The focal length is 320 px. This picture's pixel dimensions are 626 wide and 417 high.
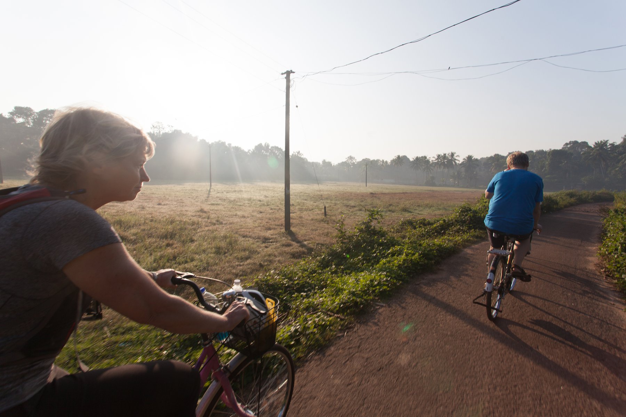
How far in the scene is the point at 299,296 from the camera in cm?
541

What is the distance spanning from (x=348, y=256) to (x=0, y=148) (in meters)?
57.1

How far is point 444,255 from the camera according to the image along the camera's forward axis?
22.6 ft

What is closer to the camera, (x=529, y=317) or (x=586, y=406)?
(x=586, y=406)

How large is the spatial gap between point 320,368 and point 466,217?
9986mm

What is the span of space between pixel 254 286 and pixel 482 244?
613 centimetres

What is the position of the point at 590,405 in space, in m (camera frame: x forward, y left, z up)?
(2.55, -2.24, -1.59)

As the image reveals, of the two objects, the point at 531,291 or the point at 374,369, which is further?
the point at 531,291

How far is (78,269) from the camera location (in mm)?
1093

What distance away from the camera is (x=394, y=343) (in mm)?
3461

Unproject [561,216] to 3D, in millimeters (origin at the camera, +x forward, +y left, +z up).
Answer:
(14891, -11706, -369)

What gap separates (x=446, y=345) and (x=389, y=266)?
2419 millimetres

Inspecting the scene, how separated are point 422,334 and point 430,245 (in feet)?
12.7

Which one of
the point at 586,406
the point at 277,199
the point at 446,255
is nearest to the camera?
the point at 586,406

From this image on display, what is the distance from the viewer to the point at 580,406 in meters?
2.54

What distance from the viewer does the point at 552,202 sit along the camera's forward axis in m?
17.5

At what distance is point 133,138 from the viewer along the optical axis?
4.69 feet

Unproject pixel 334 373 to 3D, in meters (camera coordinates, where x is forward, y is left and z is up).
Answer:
(2.96, -0.20, -1.54)

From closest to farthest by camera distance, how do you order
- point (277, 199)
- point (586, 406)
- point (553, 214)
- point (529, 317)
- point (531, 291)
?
1. point (586, 406)
2. point (529, 317)
3. point (531, 291)
4. point (553, 214)
5. point (277, 199)

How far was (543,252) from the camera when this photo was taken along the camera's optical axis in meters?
7.54

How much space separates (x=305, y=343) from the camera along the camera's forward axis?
11.0ft

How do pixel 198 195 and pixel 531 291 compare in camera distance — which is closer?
pixel 531 291

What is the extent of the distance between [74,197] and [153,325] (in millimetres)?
637
